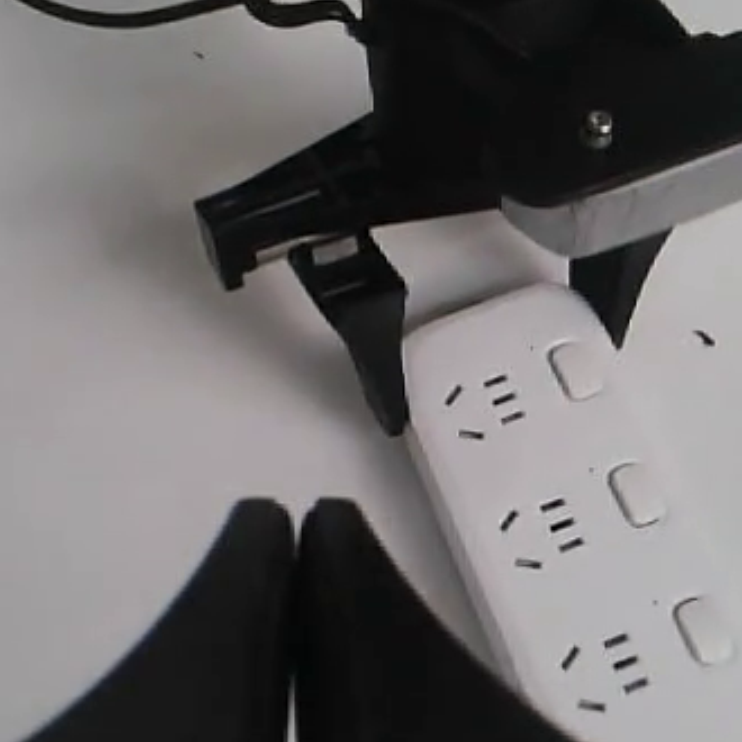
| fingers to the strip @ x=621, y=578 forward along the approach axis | 0.18 meters |
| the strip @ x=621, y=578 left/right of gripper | Right |
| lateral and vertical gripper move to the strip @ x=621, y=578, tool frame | Right: 0.10 meters, then down: 0.11 meters |
